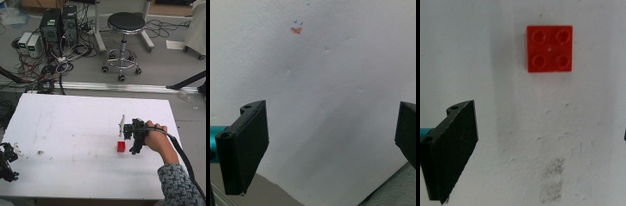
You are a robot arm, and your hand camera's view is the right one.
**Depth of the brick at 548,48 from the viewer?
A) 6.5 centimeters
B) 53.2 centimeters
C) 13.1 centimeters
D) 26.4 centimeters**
C

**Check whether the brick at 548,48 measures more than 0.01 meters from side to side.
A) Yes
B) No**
A

